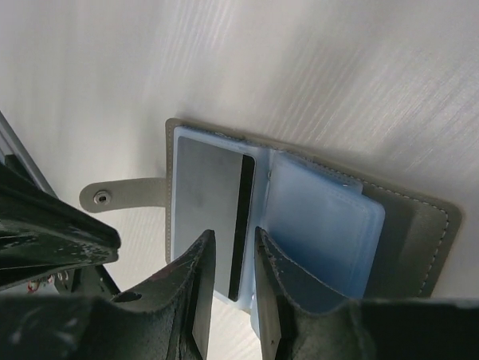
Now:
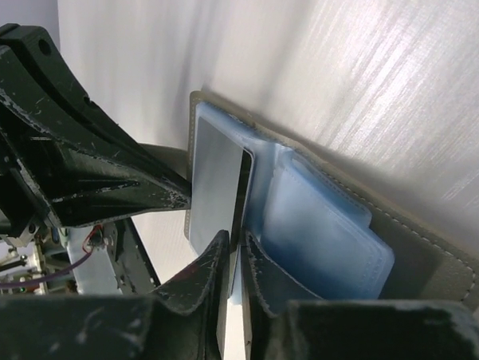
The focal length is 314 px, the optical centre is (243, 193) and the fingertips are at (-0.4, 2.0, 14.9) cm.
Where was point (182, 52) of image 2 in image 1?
[147, 87]
